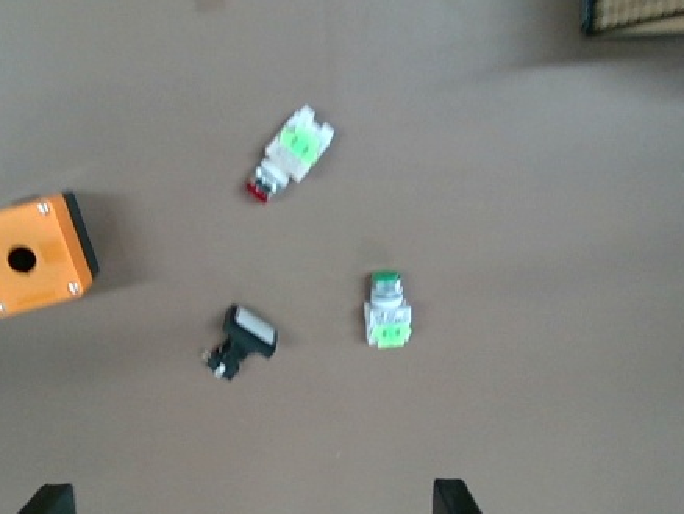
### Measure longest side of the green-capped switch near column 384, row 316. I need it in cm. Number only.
6.9

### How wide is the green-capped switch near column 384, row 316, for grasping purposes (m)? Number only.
0.043

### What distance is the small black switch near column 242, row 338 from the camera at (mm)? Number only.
521

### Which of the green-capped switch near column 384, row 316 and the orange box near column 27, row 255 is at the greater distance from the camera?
green-capped switch

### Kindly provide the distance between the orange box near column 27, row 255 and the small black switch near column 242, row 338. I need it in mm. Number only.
185

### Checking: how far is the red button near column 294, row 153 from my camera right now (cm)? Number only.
48.9

